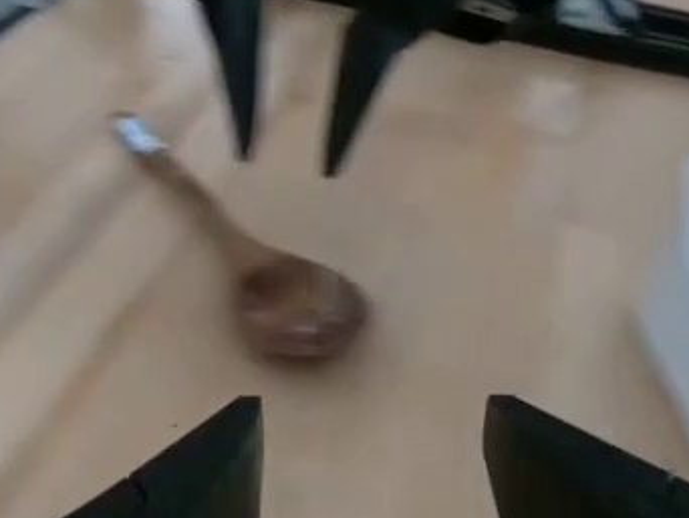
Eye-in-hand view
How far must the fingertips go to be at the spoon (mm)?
191 mm.
